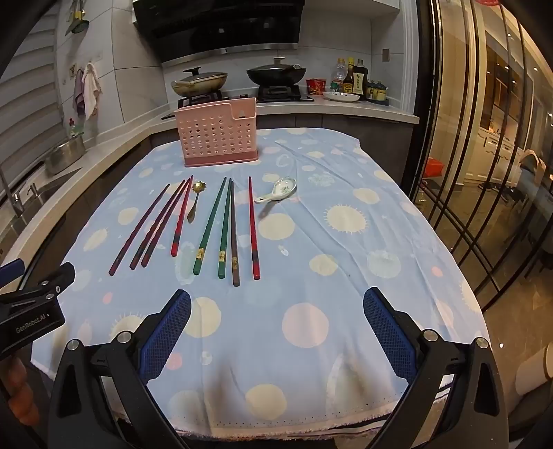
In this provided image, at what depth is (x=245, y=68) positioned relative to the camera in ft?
3.55

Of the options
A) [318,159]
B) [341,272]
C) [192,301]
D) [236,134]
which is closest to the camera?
[192,301]

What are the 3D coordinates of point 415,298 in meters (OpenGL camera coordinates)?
(0.160, -0.077, -0.203)

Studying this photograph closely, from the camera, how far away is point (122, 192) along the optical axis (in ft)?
1.36

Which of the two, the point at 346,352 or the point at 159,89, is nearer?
the point at 346,352

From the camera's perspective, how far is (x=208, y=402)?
0.14m

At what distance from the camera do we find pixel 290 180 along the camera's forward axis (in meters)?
0.39

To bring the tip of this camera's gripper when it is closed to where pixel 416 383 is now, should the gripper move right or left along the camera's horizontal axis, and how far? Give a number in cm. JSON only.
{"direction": "right", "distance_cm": 4.1}

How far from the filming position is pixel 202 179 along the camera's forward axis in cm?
42.3

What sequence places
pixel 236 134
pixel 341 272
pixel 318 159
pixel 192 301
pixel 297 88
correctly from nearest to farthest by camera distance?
pixel 192 301 → pixel 341 272 → pixel 236 134 → pixel 318 159 → pixel 297 88

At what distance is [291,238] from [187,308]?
195 millimetres

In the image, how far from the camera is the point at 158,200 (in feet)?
1.21

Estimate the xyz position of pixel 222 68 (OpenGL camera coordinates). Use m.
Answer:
(-0.362, 1.068, -1.062)

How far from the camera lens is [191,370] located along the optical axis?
157 millimetres

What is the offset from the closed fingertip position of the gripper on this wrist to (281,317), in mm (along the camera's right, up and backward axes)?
(3, -48, -73)

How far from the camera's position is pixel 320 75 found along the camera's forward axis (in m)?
1.14

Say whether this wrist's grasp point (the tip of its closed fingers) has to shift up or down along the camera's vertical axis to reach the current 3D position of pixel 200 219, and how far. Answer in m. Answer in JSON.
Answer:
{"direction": "up", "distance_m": 0.057}

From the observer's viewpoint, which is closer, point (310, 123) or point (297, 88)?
point (310, 123)

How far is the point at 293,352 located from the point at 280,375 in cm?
2.6

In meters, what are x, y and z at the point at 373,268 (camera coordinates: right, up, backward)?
(0.116, -0.044, -0.242)

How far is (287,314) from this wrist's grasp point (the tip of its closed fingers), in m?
0.09

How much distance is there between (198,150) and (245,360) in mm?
446

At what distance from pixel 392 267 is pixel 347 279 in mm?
67

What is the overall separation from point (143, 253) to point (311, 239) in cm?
24.3

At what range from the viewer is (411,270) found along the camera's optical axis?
0.767 feet

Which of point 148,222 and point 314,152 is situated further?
point 314,152

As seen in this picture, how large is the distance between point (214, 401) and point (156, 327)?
12.3cm
